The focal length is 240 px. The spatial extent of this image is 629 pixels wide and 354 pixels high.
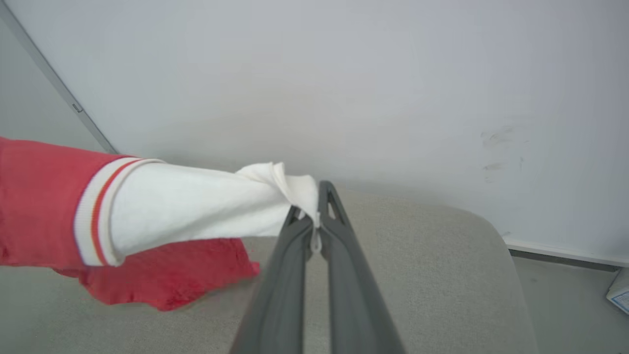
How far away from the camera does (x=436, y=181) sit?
2.192 ft

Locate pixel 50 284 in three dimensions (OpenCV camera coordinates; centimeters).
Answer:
(-52.9, 22.3, 45.1)

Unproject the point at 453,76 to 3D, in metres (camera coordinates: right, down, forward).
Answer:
(0.290, -0.202, 0.488)

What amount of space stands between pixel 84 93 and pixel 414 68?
1.092 metres

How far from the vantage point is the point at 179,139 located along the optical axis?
85.0 cm

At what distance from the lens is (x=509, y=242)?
73.7 cm

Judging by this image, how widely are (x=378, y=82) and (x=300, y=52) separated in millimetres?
189

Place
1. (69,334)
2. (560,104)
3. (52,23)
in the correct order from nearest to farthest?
(69,334)
(560,104)
(52,23)

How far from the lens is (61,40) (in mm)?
695

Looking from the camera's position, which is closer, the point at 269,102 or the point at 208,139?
the point at 269,102

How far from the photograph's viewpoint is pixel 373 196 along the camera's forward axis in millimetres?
574

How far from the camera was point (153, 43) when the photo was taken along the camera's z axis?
623 mm

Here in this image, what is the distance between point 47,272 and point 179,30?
0.616 meters

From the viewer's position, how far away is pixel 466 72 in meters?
0.475

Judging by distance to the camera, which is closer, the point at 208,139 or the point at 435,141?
the point at 435,141

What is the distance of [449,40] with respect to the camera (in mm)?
449

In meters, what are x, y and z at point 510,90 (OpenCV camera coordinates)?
(0.402, -0.172, 0.473)

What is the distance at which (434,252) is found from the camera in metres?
0.454

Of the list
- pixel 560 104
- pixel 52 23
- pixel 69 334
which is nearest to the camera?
pixel 69 334

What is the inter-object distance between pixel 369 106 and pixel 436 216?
296mm

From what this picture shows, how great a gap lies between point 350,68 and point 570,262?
2.999ft

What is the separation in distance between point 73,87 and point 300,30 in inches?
35.33

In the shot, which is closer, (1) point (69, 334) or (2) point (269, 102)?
(1) point (69, 334)
